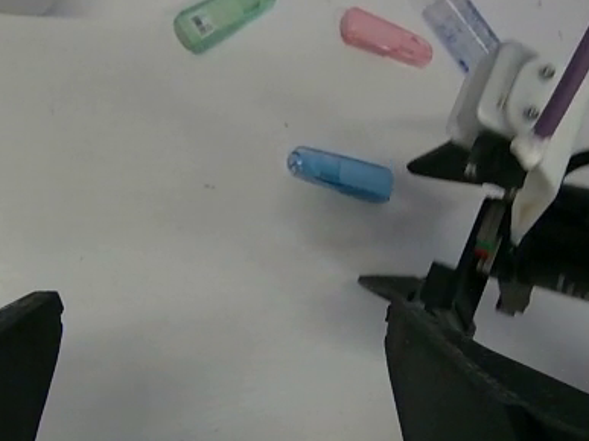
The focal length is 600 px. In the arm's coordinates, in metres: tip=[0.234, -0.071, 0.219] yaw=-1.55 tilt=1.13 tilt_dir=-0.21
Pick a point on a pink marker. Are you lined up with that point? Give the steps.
Pink marker: at (367, 31)
Where the gripper would land if lowered vertically: (65, 335)
Offset right in the image: about 0.205 m
Offset up in the image: about 0.234 m
Image right, in the arm's axes = (cos(yaw), sin(yaw)) = (cos(-1.55), sin(-1.55)) = (0.021, -1.000)
Image up, in the arm's axes = (-sin(yaw), cos(yaw)) = (1.000, 0.021)
Move = offset right * image right + offset up * image up = 0.205 * (0.021, -1.000) + 0.234 * (1.000, 0.021) = (0.238, -0.200) m
Target = tip + move = (0.234, -0.071) + (0.238, -0.200) = (0.472, -0.271) m
Length of the move = sqrt(0.238^2 + (-0.200)^2) = 0.311 m
Lined up (within 0.02 m)? 0.311 >= 0.02, so no
